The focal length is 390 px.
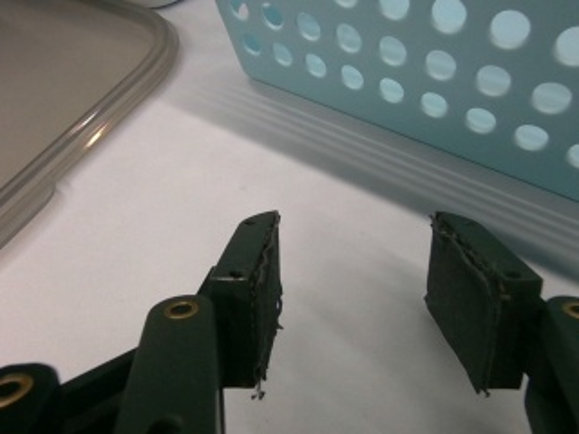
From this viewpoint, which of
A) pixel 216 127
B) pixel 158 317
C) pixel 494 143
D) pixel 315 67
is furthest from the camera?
pixel 216 127

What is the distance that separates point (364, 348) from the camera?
109 millimetres

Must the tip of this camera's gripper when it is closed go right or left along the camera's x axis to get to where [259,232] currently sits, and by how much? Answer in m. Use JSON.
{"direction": "left", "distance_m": 0.024}

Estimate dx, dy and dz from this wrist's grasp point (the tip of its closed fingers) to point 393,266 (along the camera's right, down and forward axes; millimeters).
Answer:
(14, 9, 8)

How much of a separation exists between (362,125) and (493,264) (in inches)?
3.69

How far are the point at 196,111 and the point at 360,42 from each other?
82 millimetres

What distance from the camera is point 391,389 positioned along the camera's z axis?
4.02 inches

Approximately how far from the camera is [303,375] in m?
0.109

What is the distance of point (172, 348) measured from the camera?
0.059m

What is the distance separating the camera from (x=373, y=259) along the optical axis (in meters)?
0.122

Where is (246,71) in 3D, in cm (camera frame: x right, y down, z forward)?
(-1.8, -6.3, 17.2)

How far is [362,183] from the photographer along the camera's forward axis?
0.138m

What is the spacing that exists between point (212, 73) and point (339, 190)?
0.090 metres

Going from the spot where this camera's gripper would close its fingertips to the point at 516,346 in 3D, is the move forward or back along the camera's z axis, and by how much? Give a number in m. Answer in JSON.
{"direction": "back", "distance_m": 0.044}

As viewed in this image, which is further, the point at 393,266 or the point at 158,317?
the point at 393,266

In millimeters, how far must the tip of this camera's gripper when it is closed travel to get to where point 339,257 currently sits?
15

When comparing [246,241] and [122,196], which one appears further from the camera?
[122,196]

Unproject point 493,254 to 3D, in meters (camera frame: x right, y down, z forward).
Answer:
(0.039, 0.007, 0.072)

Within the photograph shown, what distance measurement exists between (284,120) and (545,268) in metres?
0.107

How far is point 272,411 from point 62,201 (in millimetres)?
115

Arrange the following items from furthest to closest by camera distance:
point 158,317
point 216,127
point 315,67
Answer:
point 216,127, point 315,67, point 158,317

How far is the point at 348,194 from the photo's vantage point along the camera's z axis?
0.137 meters

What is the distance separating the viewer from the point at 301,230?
0.133 meters

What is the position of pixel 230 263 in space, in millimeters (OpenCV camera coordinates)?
(-11, 9, 75)

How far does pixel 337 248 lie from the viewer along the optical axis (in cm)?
12.6

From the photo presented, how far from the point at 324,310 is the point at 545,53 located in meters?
0.088

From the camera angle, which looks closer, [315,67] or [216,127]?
[315,67]
